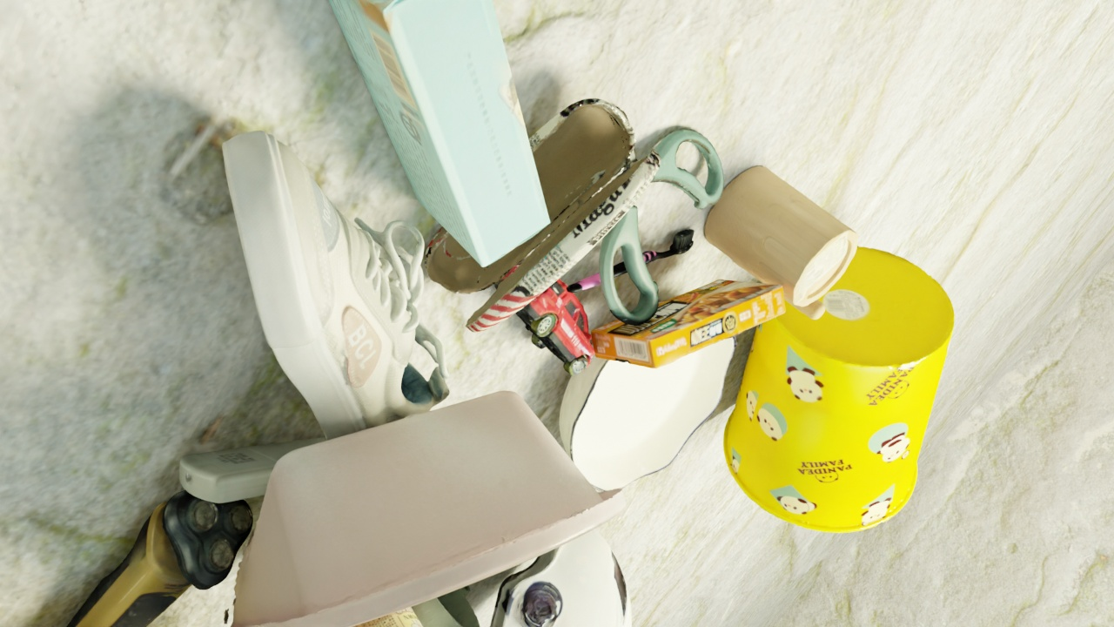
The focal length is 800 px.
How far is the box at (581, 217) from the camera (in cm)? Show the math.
Edge pixels: (624, 113), (448, 289)
Physical size parallel to the image plane ≈ 15.6 cm
Apparent size = √((624 − 448)² + (289 − 113)²) = 249 px
Distance from the camera = focal length × physical size / apparent size = 800 × 15.6 / 249 = 50.1 cm
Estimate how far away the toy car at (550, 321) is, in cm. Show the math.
Edge pixels: (534, 299), (586, 366)
Physical size parallel to the image plane ≈ 6.5 cm
Apparent size = √((586 − 534)² + (366 − 299)²) = 85 px
Distance from the camera = focal length × physical size / apparent size = 800 × 6.5 / 85 = 61.2 cm
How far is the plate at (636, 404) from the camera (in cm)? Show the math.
Edge pixels: (562, 400), (720, 400)
Physical size parallel to the image plane ≈ 15.3 cm
Apparent size = 720 − 562 = 158 px
Distance from the camera = focal length × physical size / apparent size = 800 × 15.3 / 158 = 77.5 cm
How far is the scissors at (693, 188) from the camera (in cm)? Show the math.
Edge pixels: (705, 137), (611, 311)
Physical size parallel to the image plane ≈ 14.8 cm
Apparent size = √((705 − 611)² + (311 − 137)²) = 198 px
Distance from the camera = focal length × physical size / apparent size = 800 × 14.8 / 198 = 59.8 cm
